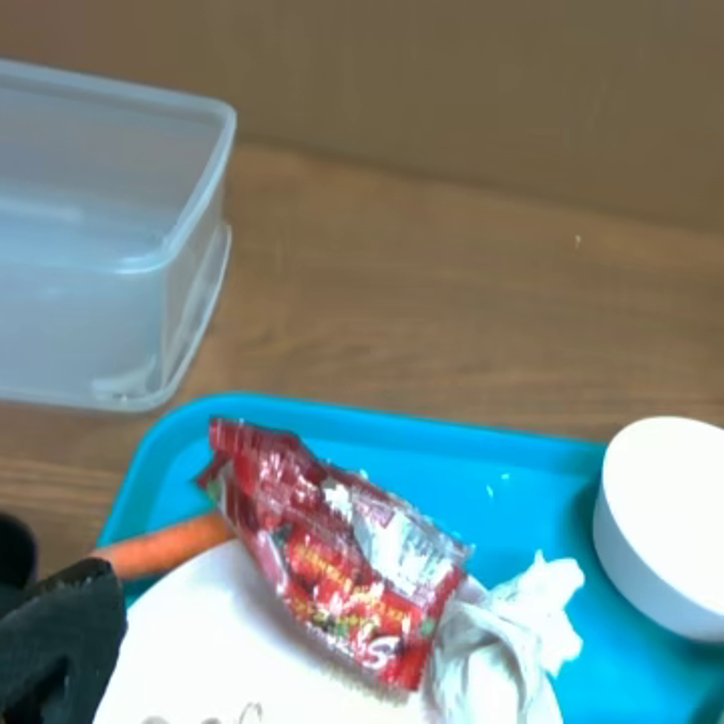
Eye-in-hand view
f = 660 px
In image coordinates, the carrot lies on the following side of the gripper: left.
Which way the carrot moves to reach the red crinkled wrapper, left or right in the image: right.
